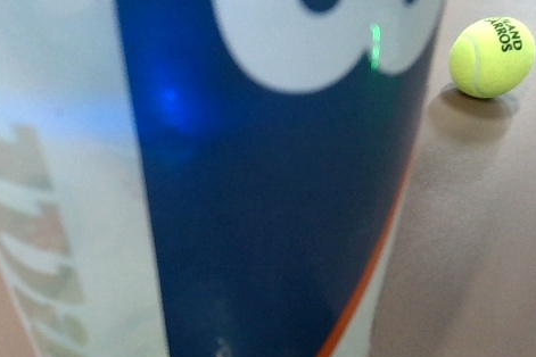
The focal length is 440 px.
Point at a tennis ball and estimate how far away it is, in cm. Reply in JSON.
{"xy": [493, 51], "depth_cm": 36.3}
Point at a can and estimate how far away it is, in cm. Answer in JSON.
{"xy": [180, 131], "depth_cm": 5.4}
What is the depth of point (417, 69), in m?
0.074
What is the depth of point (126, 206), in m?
0.058
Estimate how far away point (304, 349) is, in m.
0.078
